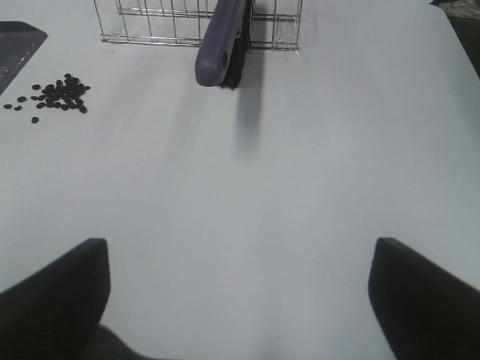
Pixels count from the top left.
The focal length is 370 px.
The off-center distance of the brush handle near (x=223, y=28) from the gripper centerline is 1.0 centimetres left.
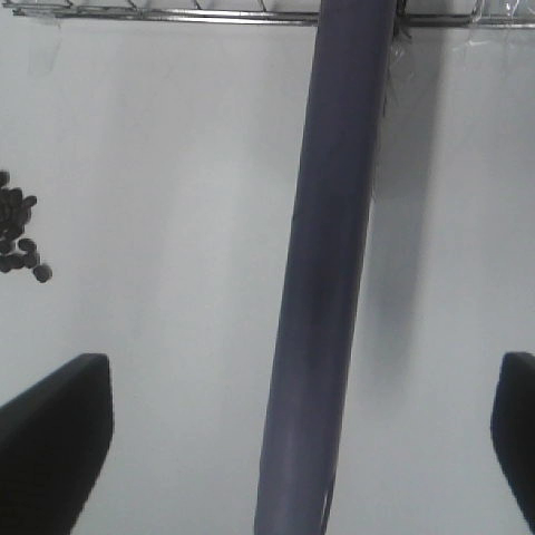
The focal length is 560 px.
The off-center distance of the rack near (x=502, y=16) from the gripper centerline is 10.9 centimetres right.
